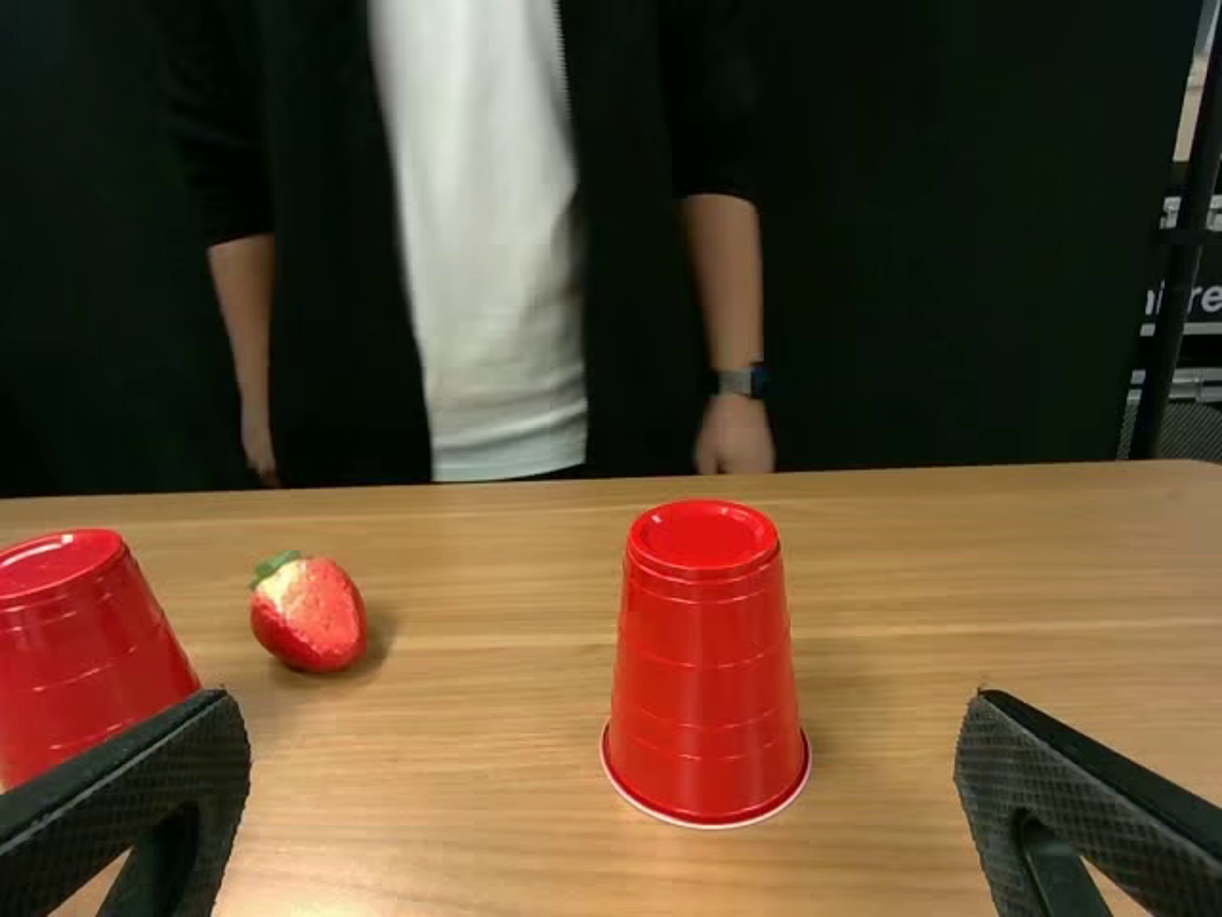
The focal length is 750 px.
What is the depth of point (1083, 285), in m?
0.861
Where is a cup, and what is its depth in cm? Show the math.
Pixel: (707, 749)
Edges: (706, 501), (706, 826)
Size in pixels = 826 - 501 = 325 px
Physical size ≈ 13.6 cm
Depth = focal length · physical size / size in pixels = 750 · 13.6 / 325 = 31.4 cm
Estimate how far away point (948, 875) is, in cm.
28.0
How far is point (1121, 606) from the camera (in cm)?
43.0
